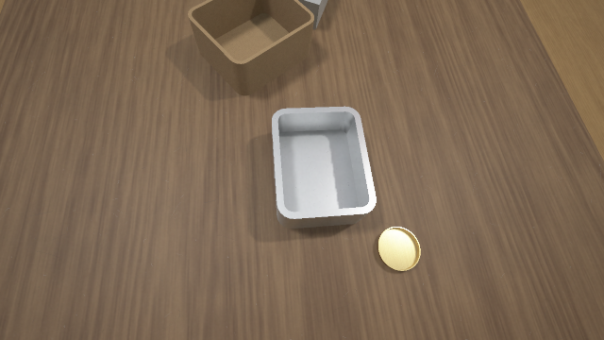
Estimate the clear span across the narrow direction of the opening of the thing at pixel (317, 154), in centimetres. 10.2
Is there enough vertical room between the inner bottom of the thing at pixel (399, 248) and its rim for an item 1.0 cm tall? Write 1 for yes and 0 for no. 0
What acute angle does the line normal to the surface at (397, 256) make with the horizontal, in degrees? 90
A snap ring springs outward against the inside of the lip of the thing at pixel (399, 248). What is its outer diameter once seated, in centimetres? 5.3
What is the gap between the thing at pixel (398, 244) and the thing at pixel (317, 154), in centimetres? 3.2
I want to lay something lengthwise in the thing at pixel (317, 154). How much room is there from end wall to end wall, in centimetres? 13.2
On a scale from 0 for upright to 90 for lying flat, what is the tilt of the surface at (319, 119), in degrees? 0
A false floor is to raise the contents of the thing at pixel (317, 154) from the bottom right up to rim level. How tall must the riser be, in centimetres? 4.8
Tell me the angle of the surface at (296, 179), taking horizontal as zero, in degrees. 0
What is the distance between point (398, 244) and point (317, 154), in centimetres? 16.3
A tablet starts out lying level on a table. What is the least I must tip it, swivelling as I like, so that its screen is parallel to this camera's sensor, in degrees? 23
